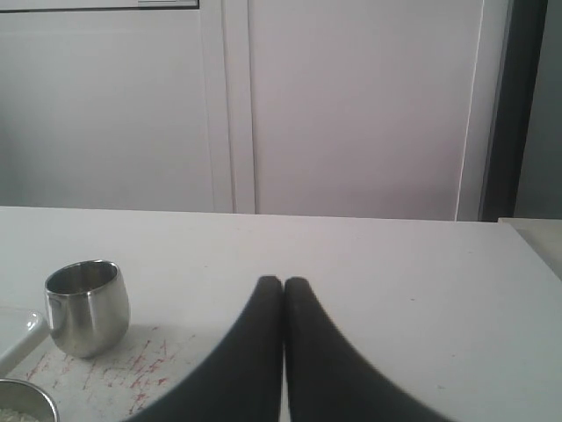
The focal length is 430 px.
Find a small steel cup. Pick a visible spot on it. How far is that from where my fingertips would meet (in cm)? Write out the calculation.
Where the fingertips would meet: at (278, 307), depth ~ 12.0 cm
Small steel cup: at (86, 306), depth ~ 40.3 cm
Forward = object depth - fingertip depth = 40.3 - 12.0 = 28.3 cm
Right of the fingertips ~ -17.8 cm
Down from the fingertips ~ 7.3 cm
Straight-line distance = sqrt(forward**2 + right**2 + down**2) = sqrt(28.3**2 + (-17.8)**2 + 7.3**2) = 34.2 cm
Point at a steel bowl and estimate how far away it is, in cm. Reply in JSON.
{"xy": [44, 407], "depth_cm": 30.0}
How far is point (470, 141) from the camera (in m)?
1.11
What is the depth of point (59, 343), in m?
0.41
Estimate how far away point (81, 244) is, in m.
0.68
